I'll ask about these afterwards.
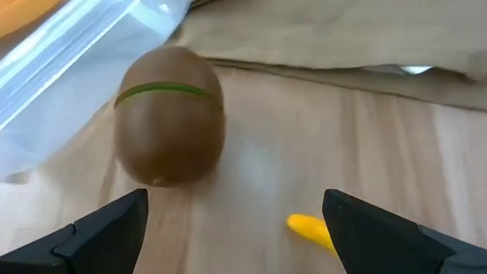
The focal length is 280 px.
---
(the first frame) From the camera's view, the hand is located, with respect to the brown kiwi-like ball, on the right.
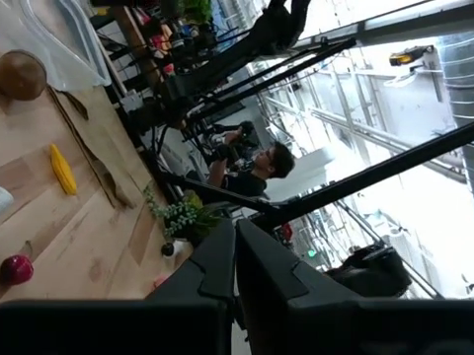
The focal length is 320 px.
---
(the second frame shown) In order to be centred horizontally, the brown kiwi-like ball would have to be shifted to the right.
